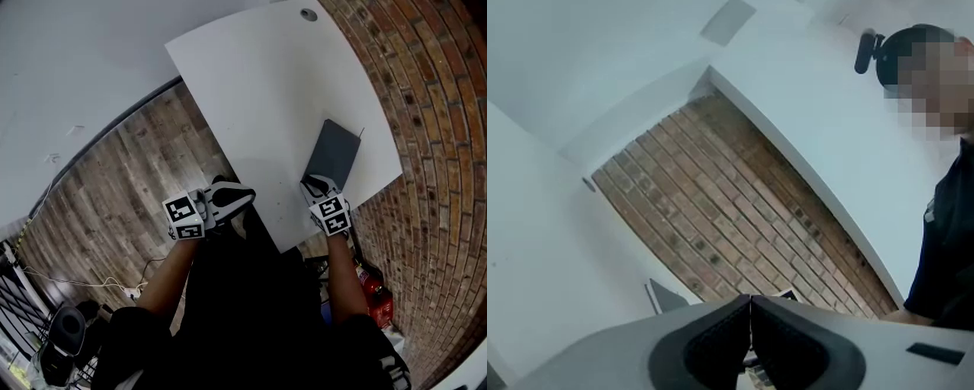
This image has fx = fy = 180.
<question>How far from the camera would you say the brick wall at (727, 206) is?</question>
<answer>Approx. 71 cm</answer>
<question>How far back from the lens is the point at (629, 202)?</question>
<answer>Approx. 63 cm</answer>
<question>How far away does the point at (600, 243) sit from the point where this was shot?</question>
<answer>Approx. 34 cm</answer>
<question>the depth at the point at (843, 110)?</question>
<answer>Approx. 79 cm</answer>
<question>What depth would a depth sensor at the camera report for the point at (836, 136)?</question>
<answer>Approx. 73 cm</answer>
